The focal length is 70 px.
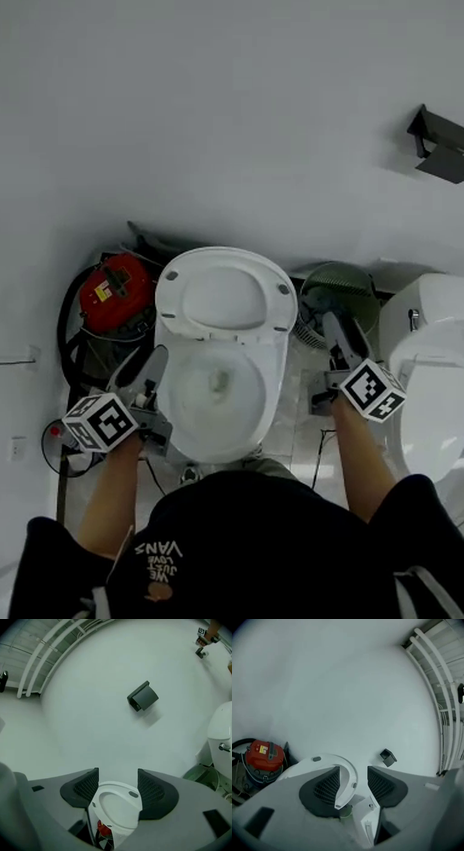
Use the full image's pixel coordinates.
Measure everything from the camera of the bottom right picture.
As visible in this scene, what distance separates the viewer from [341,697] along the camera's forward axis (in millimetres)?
591

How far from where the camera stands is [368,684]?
584mm

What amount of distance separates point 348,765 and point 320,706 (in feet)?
1.803

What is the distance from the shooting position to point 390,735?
2.285 ft

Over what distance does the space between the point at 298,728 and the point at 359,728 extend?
0.594 metres

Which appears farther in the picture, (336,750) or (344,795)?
(336,750)

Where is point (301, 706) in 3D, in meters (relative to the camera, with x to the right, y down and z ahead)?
(-0.450, -0.268, 0.572)

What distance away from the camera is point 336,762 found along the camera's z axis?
34.0 cm

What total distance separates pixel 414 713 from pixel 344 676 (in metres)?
1.018

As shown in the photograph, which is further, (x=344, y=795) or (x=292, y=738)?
(x=292, y=738)

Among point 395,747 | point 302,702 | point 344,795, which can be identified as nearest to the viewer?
point 344,795

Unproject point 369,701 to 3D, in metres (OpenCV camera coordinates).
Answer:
(0.214, -0.333, 0.616)

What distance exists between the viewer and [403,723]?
0.686 m

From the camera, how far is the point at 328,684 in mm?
557

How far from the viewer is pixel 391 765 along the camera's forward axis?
2.553ft

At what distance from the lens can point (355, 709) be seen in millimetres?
620

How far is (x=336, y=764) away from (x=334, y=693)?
0.595m
